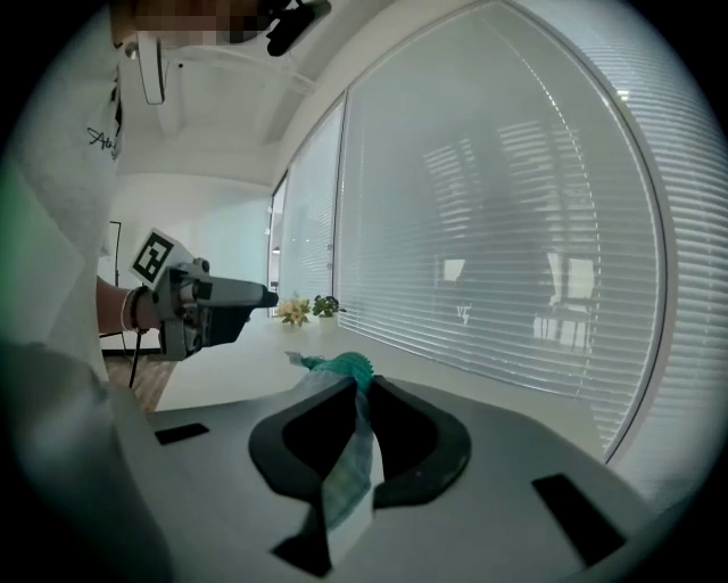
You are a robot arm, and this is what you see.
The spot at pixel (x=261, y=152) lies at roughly 2.155 metres from the camera.
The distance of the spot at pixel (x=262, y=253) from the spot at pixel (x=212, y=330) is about 2.586 metres.
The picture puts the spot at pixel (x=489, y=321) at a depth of 0.354 metres.
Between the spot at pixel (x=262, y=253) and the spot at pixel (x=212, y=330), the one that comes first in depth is the spot at pixel (x=212, y=330).
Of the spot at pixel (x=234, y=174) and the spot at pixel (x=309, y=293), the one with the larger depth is the spot at pixel (x=234, y=174).
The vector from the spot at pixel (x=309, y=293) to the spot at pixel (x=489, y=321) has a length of 0.986 metres.
